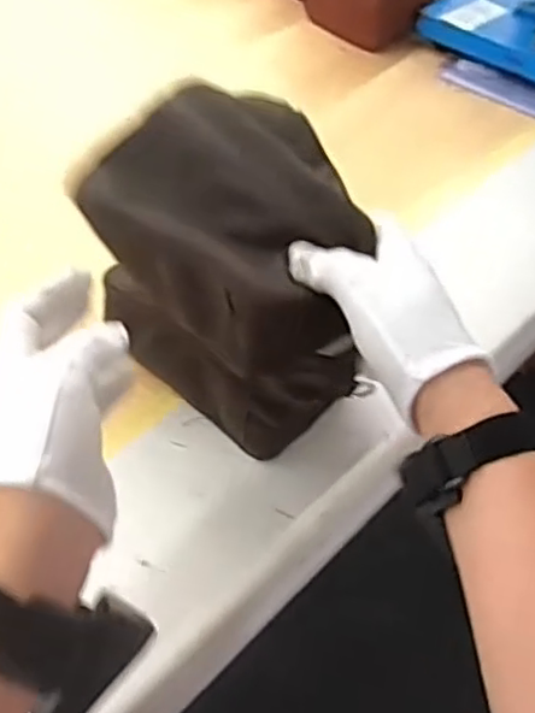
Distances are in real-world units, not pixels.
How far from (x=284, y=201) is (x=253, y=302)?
0.068 m

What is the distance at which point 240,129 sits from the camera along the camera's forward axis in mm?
470

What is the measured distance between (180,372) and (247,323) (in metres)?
0.135

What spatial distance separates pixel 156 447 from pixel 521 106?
25.02 inches

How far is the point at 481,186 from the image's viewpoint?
0.828m

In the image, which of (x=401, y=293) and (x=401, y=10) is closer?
(x=401, y=293)

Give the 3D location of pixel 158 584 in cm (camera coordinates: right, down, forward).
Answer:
(-7.1, 14.8, 47.5)

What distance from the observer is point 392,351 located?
0.397 metres

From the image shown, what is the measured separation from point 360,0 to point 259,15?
14.5cm

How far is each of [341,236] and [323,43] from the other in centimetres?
64.6

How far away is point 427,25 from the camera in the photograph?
0.987 meters

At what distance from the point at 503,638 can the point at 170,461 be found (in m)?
0.261

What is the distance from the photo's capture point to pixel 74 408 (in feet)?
1.045

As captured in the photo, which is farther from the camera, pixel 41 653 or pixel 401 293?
pixel 401 293

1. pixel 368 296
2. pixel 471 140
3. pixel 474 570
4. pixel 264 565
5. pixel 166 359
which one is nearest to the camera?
pixel 474 570

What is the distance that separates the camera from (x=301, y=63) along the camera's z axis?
963mm

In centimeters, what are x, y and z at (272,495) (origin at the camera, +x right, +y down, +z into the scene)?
(0.2, 9.8, 52.4)

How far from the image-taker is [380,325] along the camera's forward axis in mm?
402

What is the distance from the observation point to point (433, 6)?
1023 mm

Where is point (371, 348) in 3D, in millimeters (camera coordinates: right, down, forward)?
(52, -2, 404)

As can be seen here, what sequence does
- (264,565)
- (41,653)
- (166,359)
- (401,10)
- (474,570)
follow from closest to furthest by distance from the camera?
(41,653), (474,570), (264,565), (166,359), (401,10)

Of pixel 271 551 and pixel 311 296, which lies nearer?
pixel 311 296

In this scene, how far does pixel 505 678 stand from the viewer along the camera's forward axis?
0.350 m
